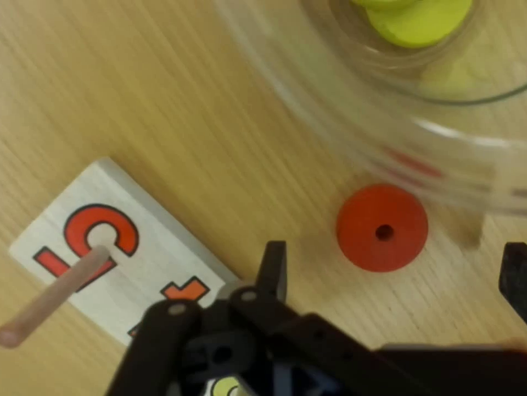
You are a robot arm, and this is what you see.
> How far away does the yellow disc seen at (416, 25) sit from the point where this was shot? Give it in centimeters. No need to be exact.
14
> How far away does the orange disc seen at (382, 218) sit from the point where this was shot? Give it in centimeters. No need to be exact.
16
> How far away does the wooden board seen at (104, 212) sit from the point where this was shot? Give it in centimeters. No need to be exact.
15
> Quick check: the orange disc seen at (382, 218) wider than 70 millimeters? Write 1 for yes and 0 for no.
0
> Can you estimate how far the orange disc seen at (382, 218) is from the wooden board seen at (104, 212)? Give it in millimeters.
107
